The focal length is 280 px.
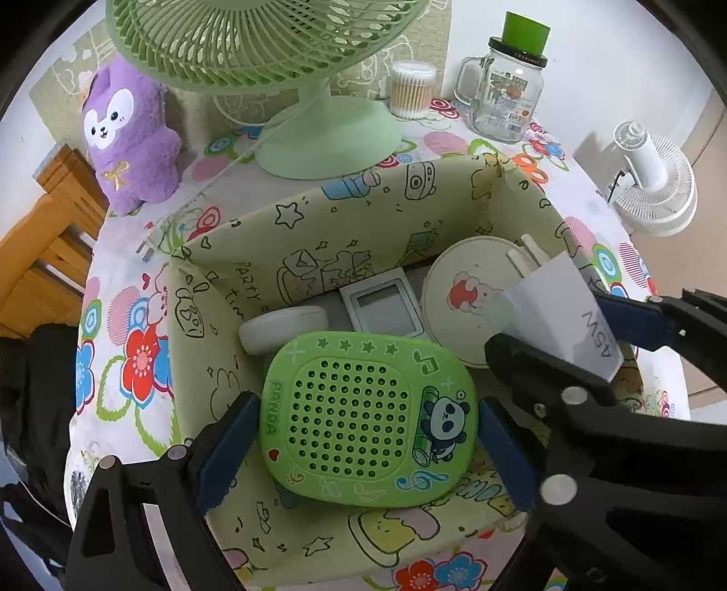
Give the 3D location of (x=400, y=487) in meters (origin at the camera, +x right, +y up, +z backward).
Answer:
(0.014, -0.068, -0.096)

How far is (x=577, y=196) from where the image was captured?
253 mm

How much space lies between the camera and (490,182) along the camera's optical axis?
13.6cm

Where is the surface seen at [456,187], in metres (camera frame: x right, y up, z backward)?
(0.048, 0.070, -0.133)

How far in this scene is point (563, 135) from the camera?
0.424 metres

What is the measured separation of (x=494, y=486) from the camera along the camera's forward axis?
0.086 m

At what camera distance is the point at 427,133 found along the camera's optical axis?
0.925 ft

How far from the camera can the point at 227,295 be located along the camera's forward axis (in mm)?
143

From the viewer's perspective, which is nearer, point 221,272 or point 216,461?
point 216,461

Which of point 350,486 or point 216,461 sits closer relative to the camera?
point 216,461

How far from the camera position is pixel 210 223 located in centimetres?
23.8

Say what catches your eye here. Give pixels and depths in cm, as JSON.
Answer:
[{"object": "green panda speaker", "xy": [368, 416], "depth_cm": 10.5}, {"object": "pale green fabric storage box", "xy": [318, 227], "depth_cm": 12.9}, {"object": "round cream case", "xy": [468, 296], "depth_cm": 14.7}, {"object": "white oval case", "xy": [284, 328], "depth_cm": 13.9}, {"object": "charger", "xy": [564, 309], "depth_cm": 8.2}]

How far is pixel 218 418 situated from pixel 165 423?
0.132m

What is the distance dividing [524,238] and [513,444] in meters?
0.094

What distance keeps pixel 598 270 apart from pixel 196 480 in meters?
0.343

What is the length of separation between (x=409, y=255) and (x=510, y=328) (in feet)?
0.327

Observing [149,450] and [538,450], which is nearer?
[538,450]

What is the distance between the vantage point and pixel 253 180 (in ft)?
0.843
